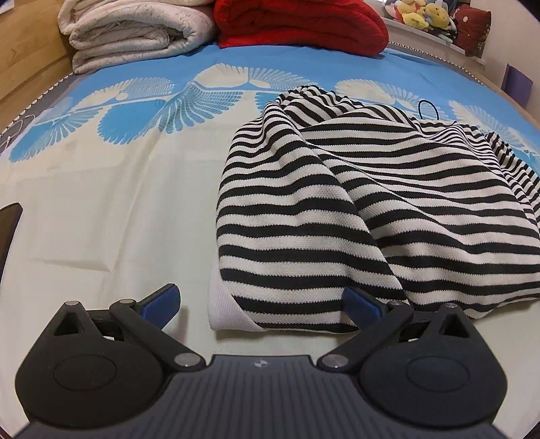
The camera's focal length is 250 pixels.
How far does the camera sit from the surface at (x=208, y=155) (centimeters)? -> The camera is 28.6 centimeters from the surface at (x=208, y=155).
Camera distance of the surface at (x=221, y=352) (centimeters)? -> About 15.3 centimeters from the camera.
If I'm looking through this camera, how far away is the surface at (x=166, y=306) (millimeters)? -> I'd say 120 millimeters.
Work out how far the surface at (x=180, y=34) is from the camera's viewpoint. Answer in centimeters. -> The depth is 59.1 centimeters.
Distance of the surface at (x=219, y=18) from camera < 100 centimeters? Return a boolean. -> True
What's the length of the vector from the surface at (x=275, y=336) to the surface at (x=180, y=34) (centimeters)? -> It comes to 84.6 centimeters.
